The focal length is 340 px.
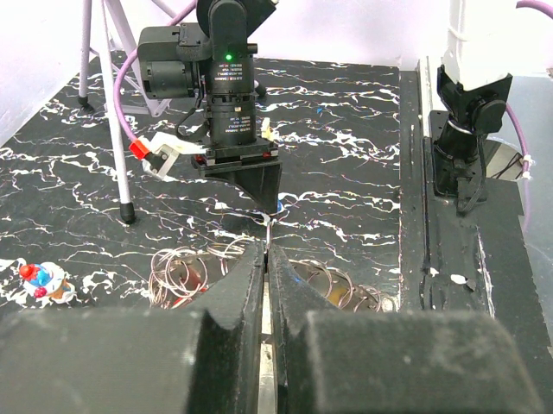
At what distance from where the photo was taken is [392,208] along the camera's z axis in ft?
1.572

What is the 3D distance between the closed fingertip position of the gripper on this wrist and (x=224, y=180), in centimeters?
26.7

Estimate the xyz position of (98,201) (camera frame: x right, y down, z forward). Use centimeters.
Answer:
(-26.5, -1.3, 51.9)

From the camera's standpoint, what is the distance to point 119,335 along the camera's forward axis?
1.26 inches

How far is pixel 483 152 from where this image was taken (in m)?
0.503

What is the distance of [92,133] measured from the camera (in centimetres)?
62.4

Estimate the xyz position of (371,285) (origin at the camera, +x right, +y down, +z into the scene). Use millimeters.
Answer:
(123, 92, 409)

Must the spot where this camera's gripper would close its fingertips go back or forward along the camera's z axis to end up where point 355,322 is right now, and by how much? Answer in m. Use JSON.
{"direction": "back", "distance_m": 0.114}

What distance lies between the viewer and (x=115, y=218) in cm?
49.6

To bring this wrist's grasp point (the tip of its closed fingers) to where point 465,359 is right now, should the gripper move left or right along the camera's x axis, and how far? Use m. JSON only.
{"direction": "right", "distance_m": 0.020}

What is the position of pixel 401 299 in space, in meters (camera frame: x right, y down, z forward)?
(0.155, 0.106, 0.398)

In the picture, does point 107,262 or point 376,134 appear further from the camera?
point 376,134

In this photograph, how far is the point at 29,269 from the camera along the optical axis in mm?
361

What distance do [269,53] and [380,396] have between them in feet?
2.688

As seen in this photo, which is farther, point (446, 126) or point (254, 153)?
point (446, 126)

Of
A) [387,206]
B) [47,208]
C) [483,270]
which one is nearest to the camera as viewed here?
[483,270]

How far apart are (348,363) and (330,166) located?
0.514 metres

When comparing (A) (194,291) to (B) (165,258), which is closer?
(A) (194,291)

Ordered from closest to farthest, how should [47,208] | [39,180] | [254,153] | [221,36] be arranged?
[221,36] < [254,153] < [47,208] < [39,180]

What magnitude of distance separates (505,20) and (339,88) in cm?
32.9

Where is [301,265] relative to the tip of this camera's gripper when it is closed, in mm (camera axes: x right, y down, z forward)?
(42, 52, 282)

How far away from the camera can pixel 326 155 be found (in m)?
0.551

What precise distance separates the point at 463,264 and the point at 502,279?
44 millimetres

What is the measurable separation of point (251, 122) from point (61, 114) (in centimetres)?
50.0

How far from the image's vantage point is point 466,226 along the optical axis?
0.456 m

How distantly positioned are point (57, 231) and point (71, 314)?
0.538 metres

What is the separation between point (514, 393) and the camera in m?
0.029
